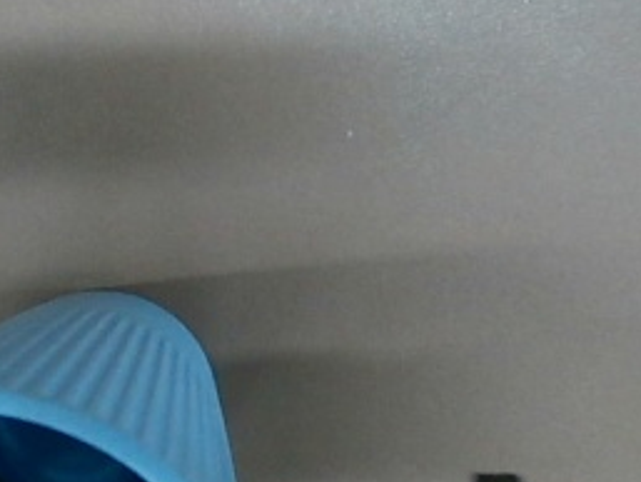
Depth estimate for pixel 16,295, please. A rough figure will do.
230 millimetres
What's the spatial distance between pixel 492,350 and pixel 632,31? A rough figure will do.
83 millimetres
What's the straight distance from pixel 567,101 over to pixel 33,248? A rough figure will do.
130 millimetres
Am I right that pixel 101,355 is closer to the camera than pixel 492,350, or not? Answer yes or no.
yes
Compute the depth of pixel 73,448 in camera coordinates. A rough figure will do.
237 millimetres
